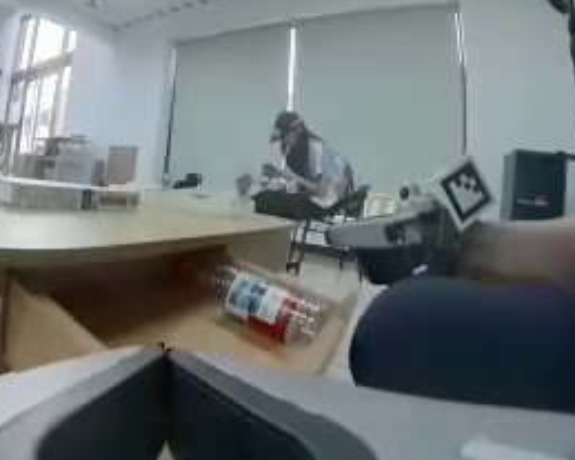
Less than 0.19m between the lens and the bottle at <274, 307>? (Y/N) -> N
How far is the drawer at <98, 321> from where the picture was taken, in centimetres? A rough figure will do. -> 32cm
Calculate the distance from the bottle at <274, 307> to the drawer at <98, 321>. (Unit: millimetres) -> 209mm
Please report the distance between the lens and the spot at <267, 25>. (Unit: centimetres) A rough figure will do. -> 372cm
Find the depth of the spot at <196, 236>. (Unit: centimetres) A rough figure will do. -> 41cm
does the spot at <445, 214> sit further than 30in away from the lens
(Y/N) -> N
